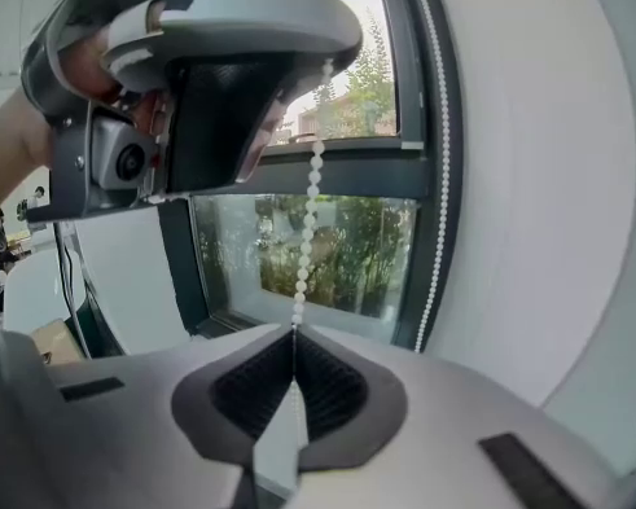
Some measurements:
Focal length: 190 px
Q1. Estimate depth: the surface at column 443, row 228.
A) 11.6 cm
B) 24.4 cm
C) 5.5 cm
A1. B

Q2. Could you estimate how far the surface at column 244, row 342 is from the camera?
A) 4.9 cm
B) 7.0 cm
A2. B

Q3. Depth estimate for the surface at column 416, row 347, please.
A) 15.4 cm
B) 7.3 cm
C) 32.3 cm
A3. C

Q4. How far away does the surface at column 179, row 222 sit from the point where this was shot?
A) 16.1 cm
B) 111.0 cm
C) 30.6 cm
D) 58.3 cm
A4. D

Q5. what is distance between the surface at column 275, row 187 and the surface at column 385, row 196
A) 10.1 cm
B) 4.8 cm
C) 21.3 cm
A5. C

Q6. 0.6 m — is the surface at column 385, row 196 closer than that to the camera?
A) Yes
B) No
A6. A

